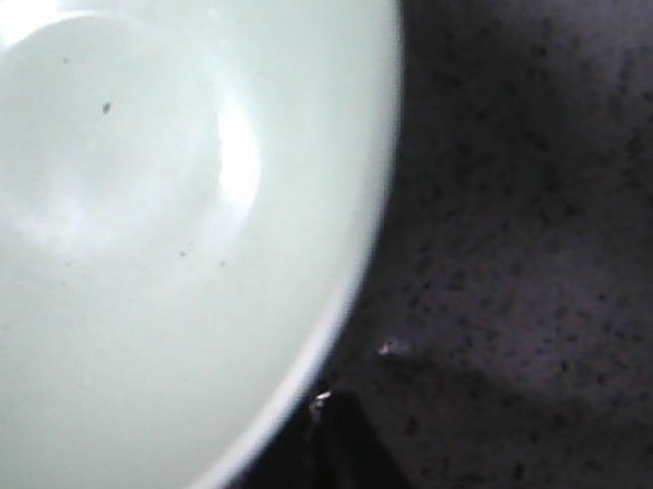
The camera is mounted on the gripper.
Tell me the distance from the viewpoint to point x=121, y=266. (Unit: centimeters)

14

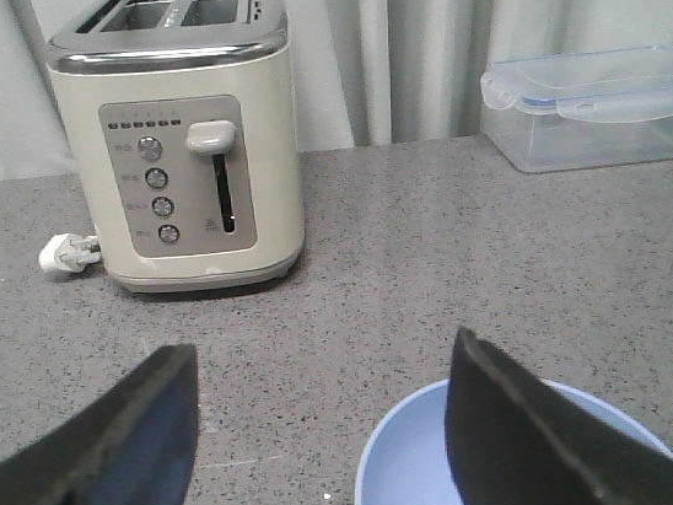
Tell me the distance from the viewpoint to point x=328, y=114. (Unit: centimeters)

64

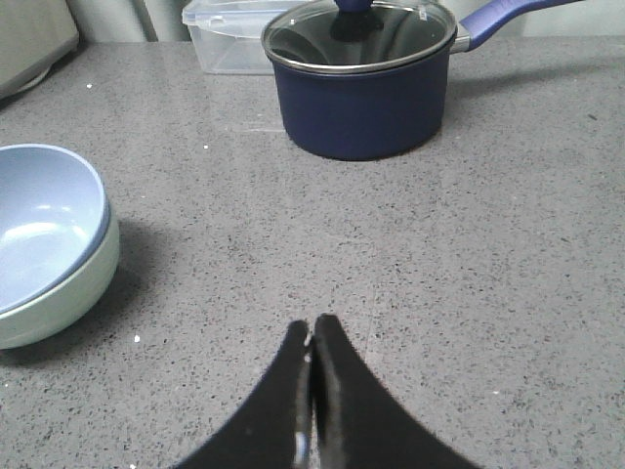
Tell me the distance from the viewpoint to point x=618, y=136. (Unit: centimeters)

42

